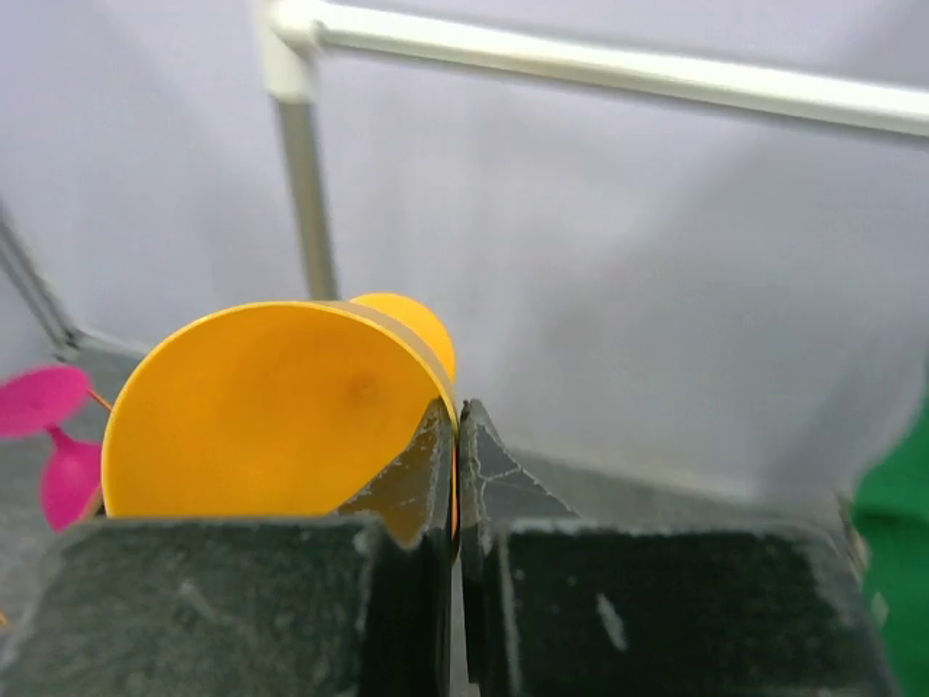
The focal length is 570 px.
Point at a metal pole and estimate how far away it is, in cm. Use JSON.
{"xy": [305, 22], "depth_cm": 24.6}
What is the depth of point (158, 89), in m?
0.557
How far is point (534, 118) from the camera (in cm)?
46.6
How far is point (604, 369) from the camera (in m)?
0.626
